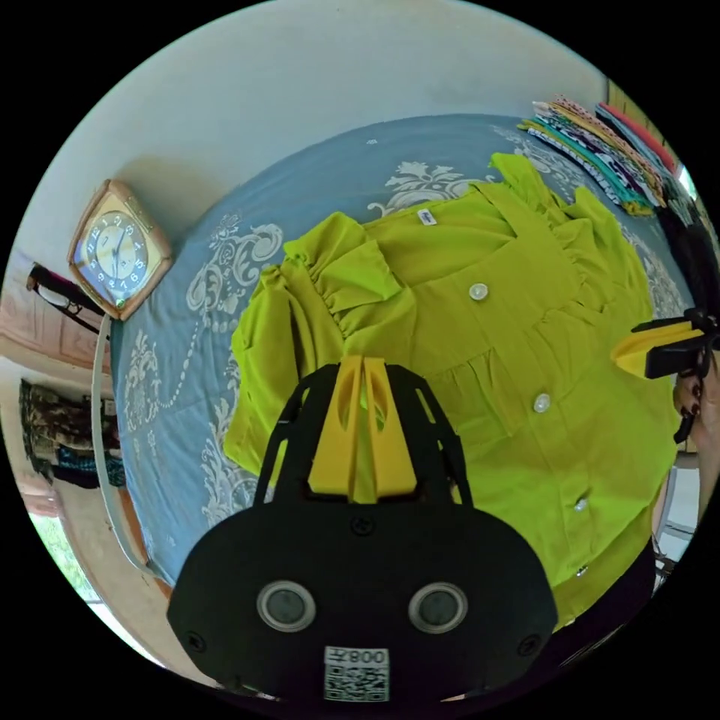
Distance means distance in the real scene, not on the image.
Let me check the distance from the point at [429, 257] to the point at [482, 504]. 0.28 meters
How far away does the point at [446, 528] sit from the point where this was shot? 0.04 meters
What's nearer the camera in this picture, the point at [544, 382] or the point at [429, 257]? the point at [544, 382]
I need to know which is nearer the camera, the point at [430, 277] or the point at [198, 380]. the point at [430, 277]
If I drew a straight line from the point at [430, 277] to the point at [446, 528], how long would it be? 0.24 meters
